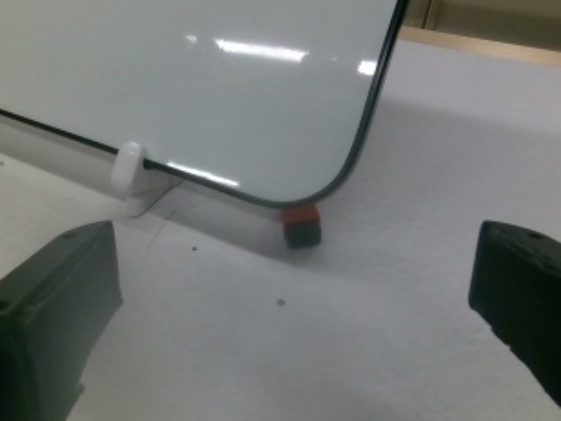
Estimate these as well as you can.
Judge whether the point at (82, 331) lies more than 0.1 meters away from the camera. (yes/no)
No
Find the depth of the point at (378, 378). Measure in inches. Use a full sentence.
The camera is separated from the point at (378, 378) by 5.4 inches.
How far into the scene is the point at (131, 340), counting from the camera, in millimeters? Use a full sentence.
The range from the camera to the point at (131, 340) is 142 millimeters.
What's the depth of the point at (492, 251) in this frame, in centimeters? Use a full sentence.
In camera coordinates, the point at (492, 251) has a depth of 8.9 centimeters.
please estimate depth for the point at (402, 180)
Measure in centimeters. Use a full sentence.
Along the camera's viewing axis, the point at (402, 180) is 21.4 centimeters out.
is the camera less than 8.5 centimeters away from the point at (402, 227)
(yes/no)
No
